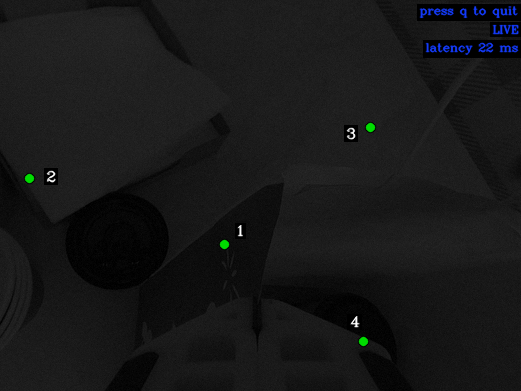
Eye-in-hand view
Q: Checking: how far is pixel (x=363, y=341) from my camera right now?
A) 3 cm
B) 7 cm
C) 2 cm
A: B
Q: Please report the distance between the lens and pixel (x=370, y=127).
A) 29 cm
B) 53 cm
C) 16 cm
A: B
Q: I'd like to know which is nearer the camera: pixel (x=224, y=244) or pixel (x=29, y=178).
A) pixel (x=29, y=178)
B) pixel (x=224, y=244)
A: B
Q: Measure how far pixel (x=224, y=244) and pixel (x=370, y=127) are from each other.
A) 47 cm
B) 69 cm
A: A
